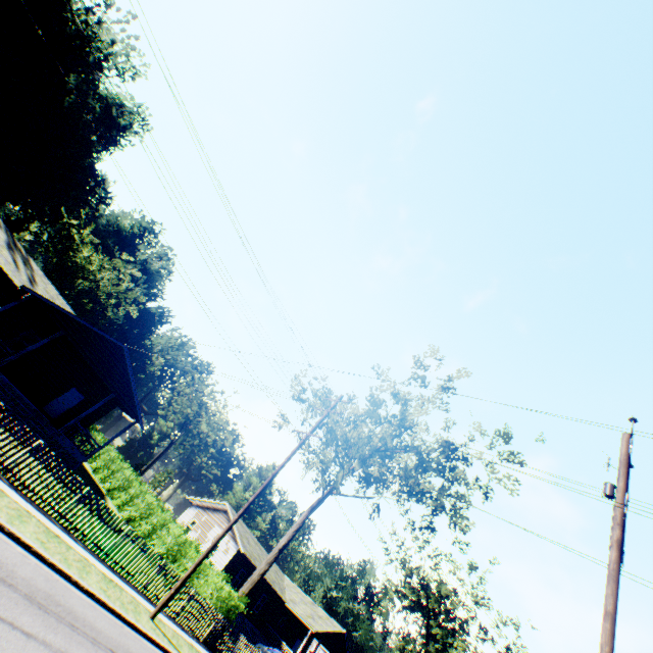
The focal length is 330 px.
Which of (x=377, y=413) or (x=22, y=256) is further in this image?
(x=22, y=256)

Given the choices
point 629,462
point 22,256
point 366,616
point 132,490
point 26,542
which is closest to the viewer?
point 26,542

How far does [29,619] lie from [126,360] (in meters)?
18.2

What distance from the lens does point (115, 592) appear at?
10.7m

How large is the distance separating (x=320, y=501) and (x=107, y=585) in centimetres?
1488

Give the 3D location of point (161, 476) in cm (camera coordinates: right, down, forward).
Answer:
(-3410, 3114, 6756)

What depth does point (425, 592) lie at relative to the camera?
40844mm

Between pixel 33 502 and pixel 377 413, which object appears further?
pixel 377 413

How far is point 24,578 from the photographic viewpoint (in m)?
7.05

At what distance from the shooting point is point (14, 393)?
59.9 ft

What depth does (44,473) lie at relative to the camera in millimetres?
11047

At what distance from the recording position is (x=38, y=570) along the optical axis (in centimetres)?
778

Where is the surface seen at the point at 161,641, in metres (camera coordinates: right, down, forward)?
(-5.45, 10.42, 10.80)

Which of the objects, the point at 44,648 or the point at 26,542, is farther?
the point at 26,542

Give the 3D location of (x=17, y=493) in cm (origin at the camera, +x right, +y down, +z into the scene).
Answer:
(-953, 515, 1008)

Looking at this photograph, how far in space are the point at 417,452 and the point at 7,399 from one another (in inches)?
985

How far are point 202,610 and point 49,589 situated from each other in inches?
484

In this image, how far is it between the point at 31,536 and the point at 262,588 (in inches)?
1325

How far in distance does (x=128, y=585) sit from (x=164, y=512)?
12.3m

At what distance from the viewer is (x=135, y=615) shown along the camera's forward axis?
10.5 meters

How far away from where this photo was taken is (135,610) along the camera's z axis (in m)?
10.9

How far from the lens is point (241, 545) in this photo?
31234mm

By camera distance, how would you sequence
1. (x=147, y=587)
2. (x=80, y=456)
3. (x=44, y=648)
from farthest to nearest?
(x=80, y=456)
(x=147, y=587)
(x=44, y=648)
